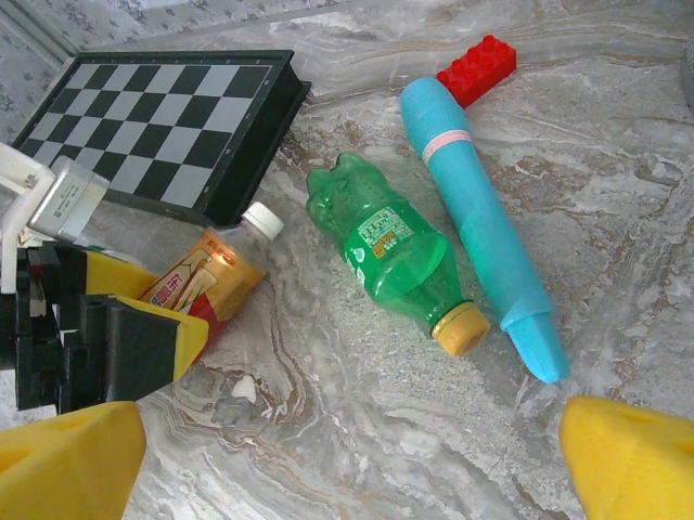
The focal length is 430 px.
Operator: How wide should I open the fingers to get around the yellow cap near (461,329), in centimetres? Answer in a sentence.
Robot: To fit around the yellow cap near (461,329), the fingers should spread 2.9 cm.
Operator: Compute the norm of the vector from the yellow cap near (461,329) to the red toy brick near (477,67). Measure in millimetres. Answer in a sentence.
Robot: The segment joining the yellow cap near (461,329) and the red toy brick near (477,67) has a length of 225 mm.
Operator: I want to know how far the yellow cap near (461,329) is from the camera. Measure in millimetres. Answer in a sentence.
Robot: The distance between the lens and the yellow cap near (461,329) is 232 mm.
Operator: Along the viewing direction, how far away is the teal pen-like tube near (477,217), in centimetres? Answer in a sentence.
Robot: The depth of the teal pen-like tube near (477,217) is 26.9 cm.
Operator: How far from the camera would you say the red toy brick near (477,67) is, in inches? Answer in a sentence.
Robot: The red toy brick near (477,67) lies at roughly 13.3 in from the camera.
